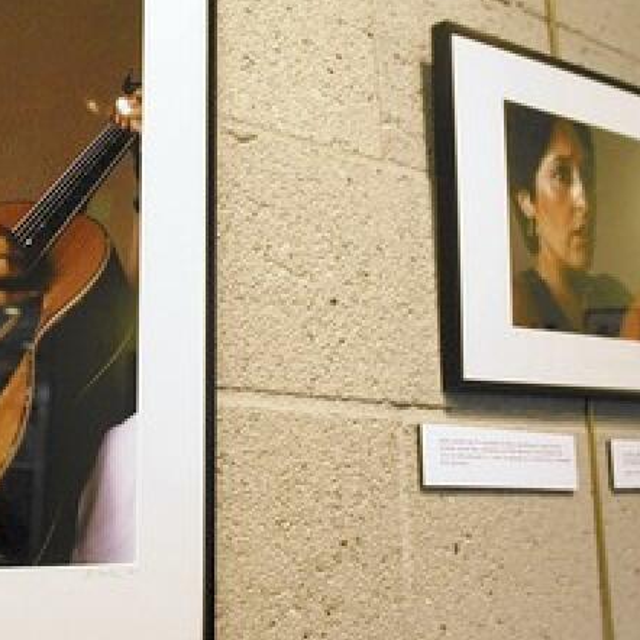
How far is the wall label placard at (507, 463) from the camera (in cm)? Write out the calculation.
Edges: (419, 456), (578, 460)
Physical size ≈ 19.1 cm
Size in pixels = √((578 - 419)² + (460 - 456)²) = 159 px
Focal length ≈ 1020 px
Distance = focal length · physical size / size in pixels = 1020 · 19.1 / 159 = 122.5 cm
